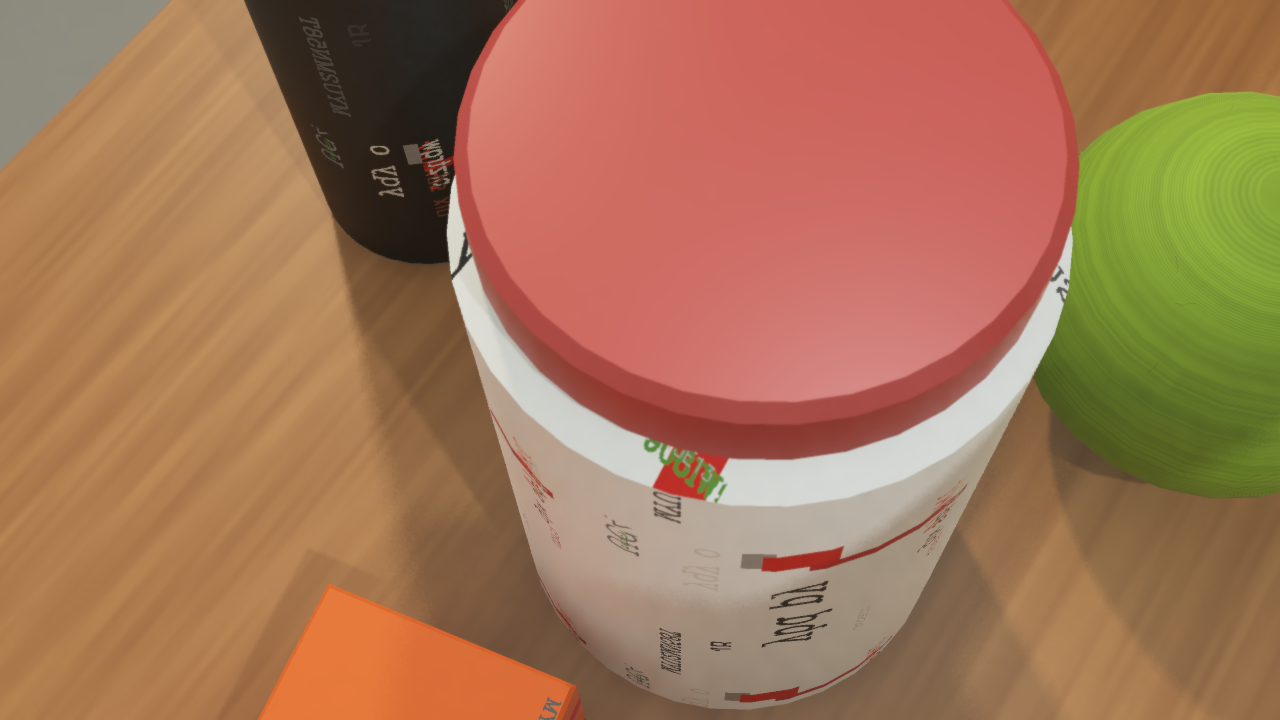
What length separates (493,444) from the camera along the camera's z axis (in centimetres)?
32.1

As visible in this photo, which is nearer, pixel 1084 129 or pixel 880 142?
pixel 880 142

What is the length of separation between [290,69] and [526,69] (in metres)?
0.106

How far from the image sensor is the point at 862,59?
0.617 feet

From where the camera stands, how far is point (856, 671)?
29.1 cm

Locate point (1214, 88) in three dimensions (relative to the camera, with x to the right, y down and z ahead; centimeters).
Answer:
(14.1, -6.7, 35.7)

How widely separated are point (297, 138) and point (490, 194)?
192 millimetres

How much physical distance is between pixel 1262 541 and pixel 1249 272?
8.0 centimetres

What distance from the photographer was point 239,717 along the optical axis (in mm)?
296

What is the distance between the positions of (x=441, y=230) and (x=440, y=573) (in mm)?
75

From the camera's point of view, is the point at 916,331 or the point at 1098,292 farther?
the point at 1098,292

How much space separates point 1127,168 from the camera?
0.272 m

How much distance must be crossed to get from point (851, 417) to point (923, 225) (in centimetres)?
2.6

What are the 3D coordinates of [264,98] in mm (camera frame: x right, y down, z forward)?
(-94, -65, 363)

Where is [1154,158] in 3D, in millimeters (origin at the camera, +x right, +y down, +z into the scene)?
(95, -37, 269)

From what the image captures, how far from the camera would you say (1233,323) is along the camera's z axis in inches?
10.01

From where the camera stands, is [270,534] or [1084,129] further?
[1084,129]

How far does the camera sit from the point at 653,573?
218mm

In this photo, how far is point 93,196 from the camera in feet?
1.154

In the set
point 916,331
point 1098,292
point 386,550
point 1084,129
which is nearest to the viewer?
point 916,331

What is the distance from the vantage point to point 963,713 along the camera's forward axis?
0.293 m

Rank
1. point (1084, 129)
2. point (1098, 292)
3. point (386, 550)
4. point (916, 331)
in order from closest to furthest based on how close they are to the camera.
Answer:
point (916, 331) → point (1098, 292) → point (386, 550) → point (1084, 129)

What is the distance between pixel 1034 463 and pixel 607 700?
10.5 cm
